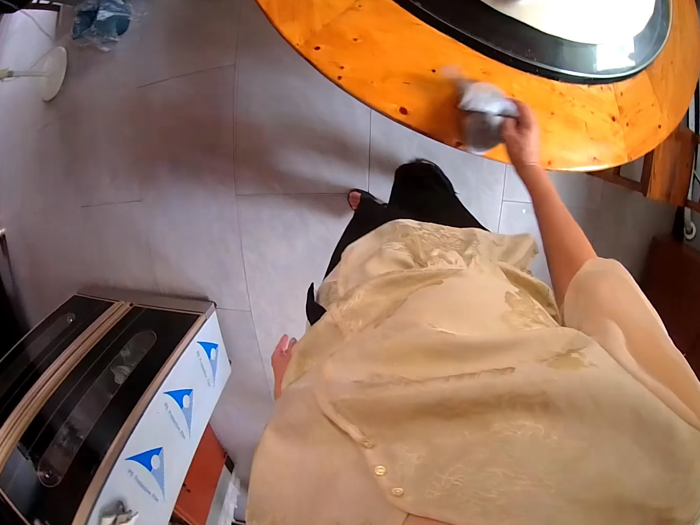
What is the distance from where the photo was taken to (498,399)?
15.9cm

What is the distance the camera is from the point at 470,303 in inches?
9.00

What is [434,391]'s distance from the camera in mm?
177

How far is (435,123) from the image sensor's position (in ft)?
1.74

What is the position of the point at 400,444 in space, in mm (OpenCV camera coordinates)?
(31, 124, 188)

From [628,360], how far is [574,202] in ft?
4.82

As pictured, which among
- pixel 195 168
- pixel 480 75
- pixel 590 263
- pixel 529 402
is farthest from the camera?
pixel 195 168

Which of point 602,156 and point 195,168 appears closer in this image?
point 602,156

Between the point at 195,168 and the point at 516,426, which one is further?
the point at 195,168

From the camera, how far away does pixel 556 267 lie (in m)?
0.38

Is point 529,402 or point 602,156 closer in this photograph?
point 529,402

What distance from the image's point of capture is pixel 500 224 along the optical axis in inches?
51.05

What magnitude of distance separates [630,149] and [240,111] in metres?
1.39

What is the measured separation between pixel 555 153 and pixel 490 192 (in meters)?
0.74

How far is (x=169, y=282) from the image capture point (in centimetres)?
149.2

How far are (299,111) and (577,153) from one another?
1025 mm

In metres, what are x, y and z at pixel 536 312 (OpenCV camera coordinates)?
(0.153, 0.043, 0.228)

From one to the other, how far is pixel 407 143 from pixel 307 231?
560mm

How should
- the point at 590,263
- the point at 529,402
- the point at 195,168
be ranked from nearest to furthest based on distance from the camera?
the point at 529,402
the point at 590,263
the point at 195,168

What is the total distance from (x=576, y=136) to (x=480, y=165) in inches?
29.66

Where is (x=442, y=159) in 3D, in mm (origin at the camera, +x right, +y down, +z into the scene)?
(381, -431, 1231)

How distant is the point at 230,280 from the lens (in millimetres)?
1491

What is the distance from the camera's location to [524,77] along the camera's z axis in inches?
18.75
